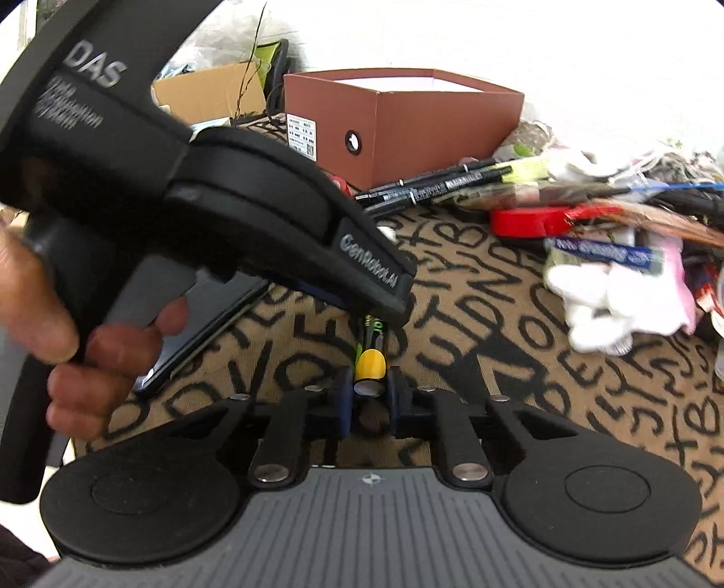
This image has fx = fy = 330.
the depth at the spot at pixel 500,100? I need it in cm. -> 36.6 centimeters
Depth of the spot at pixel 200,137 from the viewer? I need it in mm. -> 63 millimeters
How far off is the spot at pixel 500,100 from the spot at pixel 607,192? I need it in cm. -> 22.8 centimeters
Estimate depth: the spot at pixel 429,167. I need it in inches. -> 14.3 inches
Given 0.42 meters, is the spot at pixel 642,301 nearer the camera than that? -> Yes
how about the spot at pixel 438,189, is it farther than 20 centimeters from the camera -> Yes
